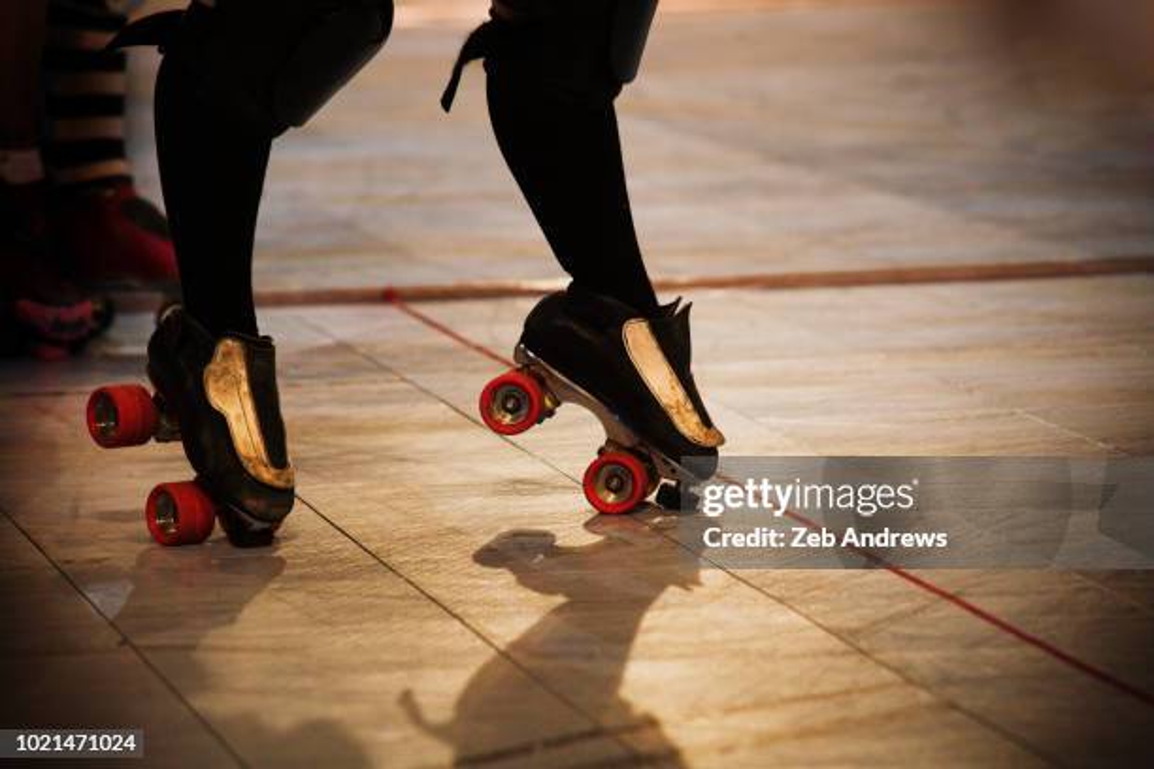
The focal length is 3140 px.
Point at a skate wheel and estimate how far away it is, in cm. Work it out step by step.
Pixel: (180, 513)
Opposite edges: (146, 509), (215, 519)
Size in the image = sqrt((215 - 146)^2 + (519 - 509)^2) = 70 px
True size: about 6.7 cm
Depth = focal length * true size / size in the image = 3140 * 6.7 / 70 = 300.5 cm
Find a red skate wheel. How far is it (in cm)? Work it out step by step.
Pixel: (121, 415)
Opposite edges: (89, 417), (157, 415)
Size in the image = sqrt((157 - 89)^2 + (417 - 415)^2) = 68 px
True size: about 6.7 cm
Depth = focal length * true size / size in the image = 3140 * 6.7 / 68 = 309.4 cm
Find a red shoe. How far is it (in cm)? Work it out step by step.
Pixel: (115, 238)
Opposite edges: (57, 202), (176, 276)
Size in the image = sqrt((176 - 57)^2 + (276 - 202)^2) = 140 px
True size: about 18.1 cm
Depth = focal length * true size / size in the image = 3140 * 18.1 / 140 = 406.0 cm
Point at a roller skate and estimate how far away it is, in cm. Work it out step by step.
Pixel: (613, 392)
Opposite edges: (527, 319), (708, 477)
Size in the image = sqrt((708 - 527)^2 + (477 - 319)^2) = 240 px
True size: about 23.9 cm
Depth = focal length * true size / size in the image = 3140 * 23.9 / 240 = 312.7 cm
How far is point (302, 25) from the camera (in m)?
2.945
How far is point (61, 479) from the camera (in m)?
3.241
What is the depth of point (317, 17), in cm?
294.4
